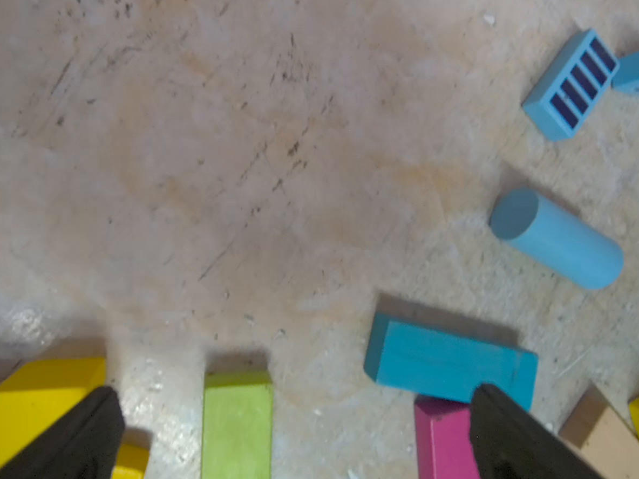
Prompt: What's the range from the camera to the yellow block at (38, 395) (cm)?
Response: 12.5 cm.

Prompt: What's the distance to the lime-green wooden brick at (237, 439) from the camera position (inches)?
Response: 6.1 in.

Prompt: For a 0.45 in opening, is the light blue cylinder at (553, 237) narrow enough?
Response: Nope.

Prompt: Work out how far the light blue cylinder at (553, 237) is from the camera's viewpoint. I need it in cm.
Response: 18.0 cm.

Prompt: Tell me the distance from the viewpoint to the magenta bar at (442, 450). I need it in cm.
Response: 17.5 cm.

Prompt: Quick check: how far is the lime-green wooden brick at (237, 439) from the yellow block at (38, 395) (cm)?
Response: 7.8 cm.

